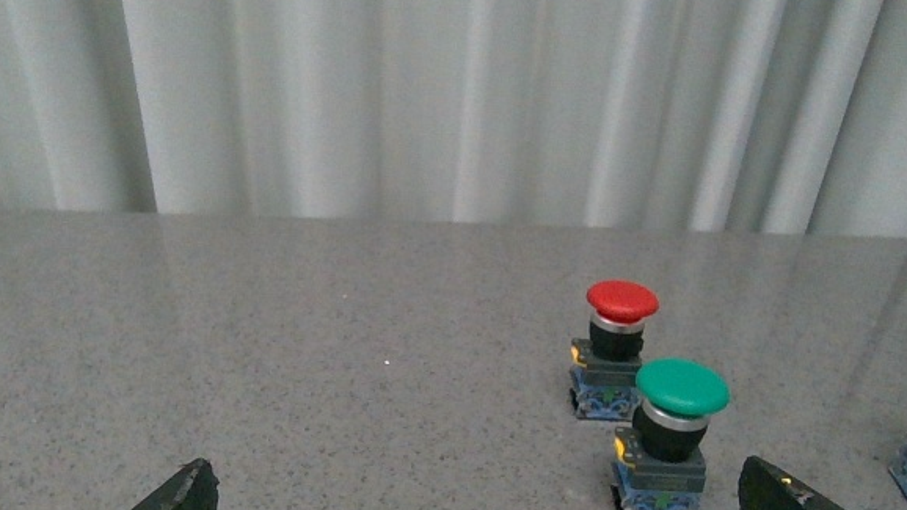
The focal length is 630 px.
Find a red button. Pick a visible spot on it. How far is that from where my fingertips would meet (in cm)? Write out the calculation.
Where the fingertips would meet: pixel (465, 469), depth ≈ 10.2 cm
Red button: pixel (628, 303), depth ≈ 33.6 cm
Forward = object depth − fingertip depth = 33.6 − 10.2 = 23.4 cm
Right of the fingertips ≈ 10.8 cm
Down from the fingertips ≈ -3.9 cm
Total distance = √(forward² + right² + down²) = √(23.4² + 10.8² + (-3.9)²) = 26.1 cm
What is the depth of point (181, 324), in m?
0.46
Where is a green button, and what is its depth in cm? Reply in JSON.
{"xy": [681, 386], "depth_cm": 26.0}
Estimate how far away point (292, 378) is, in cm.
40.1
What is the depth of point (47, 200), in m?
0.69
